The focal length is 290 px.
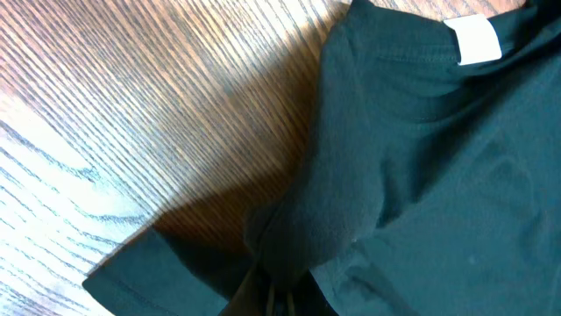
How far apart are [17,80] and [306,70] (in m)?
0.151

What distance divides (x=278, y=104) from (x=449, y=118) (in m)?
0.124

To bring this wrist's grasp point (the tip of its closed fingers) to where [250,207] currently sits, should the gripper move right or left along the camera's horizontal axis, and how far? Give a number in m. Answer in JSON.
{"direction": "left", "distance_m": 0.019}

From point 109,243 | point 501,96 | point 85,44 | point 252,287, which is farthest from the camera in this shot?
point 501,96

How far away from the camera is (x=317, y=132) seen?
17.3 cm

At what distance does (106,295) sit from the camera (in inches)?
6.73

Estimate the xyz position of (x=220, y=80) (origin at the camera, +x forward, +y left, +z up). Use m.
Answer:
(0.163, 0.035, 0.045)

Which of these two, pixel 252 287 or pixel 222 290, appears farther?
pixel 222 290

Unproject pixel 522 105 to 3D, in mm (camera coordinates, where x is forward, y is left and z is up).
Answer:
(206, -176, 39)

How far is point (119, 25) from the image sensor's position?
0.146 meters

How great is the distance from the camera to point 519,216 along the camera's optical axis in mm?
238

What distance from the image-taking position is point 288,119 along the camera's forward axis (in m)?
0.178

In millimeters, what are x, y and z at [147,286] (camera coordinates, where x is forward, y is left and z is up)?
(175, 83, -79)

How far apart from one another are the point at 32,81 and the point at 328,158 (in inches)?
6.38

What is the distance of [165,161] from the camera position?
0.165 metres

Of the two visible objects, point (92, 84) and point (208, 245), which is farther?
point (208, 245)

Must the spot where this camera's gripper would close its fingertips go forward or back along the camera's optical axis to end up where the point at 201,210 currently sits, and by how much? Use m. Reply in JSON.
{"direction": "forward", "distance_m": 0.081}

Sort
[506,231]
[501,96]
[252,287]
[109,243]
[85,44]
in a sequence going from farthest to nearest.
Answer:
[506,231]
[501,96]
[109,243]
[85,44]
[252,287]

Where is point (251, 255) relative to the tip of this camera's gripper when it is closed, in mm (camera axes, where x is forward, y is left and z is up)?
(93, 19, -30)

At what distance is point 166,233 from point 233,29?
5.00 inches

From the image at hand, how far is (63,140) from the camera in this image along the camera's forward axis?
150 mm

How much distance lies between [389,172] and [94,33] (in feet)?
0.638

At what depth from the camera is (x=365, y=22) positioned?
0.568 ft

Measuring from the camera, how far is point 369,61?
0.179 meters

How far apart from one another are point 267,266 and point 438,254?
0.669ft

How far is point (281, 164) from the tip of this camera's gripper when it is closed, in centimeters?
9.2
